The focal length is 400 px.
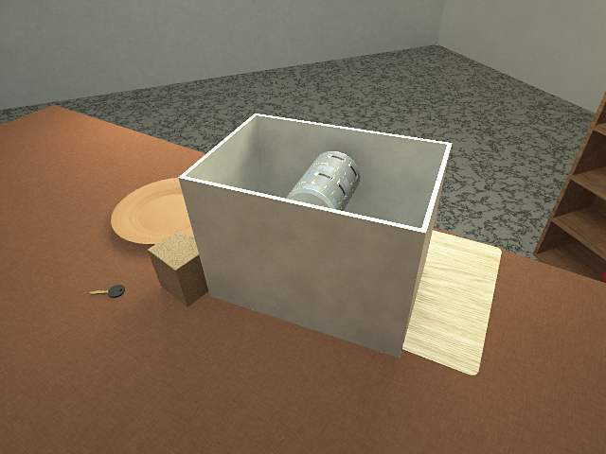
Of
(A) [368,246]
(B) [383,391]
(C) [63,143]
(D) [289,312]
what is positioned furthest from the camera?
(C) [63,143]

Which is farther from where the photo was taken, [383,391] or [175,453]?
[383,391]

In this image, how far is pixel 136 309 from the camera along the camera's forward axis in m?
0.621

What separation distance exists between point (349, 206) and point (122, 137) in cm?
72.6

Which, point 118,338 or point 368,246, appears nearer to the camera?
point 368,246

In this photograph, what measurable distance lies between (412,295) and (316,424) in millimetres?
190

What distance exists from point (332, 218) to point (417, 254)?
0.096m

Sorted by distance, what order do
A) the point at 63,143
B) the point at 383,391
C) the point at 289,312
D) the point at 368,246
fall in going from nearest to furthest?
the point at 368,246 → the point at 383,391 → the point at 289,312 → the point at 63,143

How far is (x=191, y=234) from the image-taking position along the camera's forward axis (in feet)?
2.406

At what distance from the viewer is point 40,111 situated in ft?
4.071

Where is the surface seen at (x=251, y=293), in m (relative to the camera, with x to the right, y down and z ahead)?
(-0.075, 0.097, 0.588)

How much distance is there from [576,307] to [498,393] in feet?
0.683

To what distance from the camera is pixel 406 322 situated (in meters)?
0.492

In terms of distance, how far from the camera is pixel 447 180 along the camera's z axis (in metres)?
2.457

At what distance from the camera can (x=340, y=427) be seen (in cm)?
47.4

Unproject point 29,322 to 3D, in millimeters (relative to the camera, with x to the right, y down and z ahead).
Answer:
(-413, 144, 610)

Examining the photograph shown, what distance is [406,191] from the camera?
1.999ft

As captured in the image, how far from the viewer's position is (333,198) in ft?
1.680

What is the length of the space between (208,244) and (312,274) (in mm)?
155

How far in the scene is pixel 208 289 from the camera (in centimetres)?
62.8

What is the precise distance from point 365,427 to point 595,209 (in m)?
1.849

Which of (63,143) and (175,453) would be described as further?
(63,143)

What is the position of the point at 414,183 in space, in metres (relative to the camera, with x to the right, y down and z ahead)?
(0.164, -0.064, 0.596)
